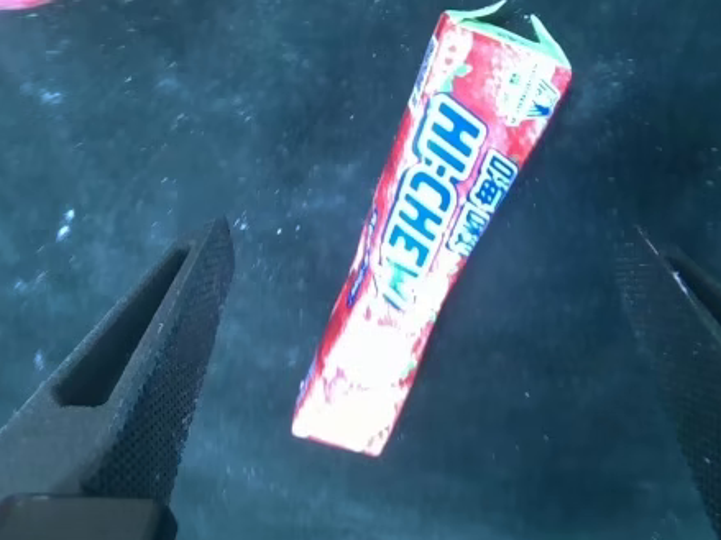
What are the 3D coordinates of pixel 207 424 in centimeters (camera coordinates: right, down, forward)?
(-5.3, 5.4, 19.0)

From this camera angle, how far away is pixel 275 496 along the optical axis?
20.8 centimetres

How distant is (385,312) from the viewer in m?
0.14

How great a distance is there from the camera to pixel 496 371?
6.61 inches

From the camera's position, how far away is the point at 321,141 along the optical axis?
0.438 ft

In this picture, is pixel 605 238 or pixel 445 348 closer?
pixel 605 238

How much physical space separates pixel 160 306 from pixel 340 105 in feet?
0.21

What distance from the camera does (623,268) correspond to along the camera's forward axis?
122 mm

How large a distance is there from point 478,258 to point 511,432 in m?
0.07

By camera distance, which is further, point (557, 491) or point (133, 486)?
point (557, 491)

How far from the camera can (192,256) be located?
0.11 meters

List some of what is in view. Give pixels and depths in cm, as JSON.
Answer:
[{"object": "stick", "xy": [427, 237], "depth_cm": 12.3}]

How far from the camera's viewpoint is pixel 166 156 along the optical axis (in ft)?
0.46

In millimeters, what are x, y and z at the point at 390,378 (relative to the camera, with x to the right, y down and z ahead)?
(8, 30, 148)

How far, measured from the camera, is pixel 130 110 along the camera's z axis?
133 millimetres

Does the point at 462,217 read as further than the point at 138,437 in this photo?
Yes

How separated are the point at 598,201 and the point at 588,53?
1.47 inches

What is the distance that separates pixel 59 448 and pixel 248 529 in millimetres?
168
